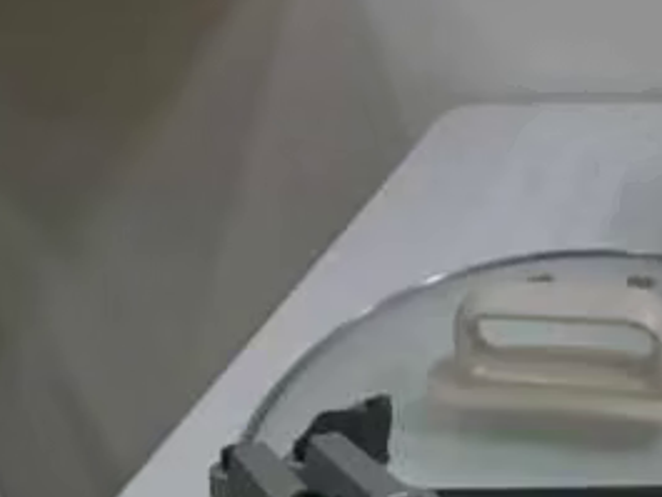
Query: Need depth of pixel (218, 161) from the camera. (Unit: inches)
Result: 33.9 inches
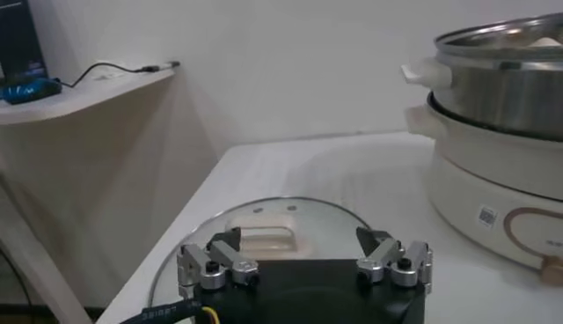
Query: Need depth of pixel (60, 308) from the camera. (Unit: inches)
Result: 34.8 inches
